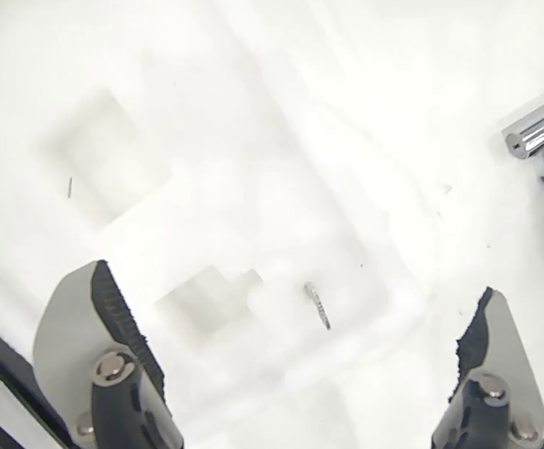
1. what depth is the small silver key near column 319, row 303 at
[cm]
18.2
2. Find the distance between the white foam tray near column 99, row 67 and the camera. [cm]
16.1
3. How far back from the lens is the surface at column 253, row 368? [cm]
19.2
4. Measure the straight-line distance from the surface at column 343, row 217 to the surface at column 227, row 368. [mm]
108
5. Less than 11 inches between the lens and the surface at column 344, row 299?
Yes
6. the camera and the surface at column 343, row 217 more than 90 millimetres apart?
Yes
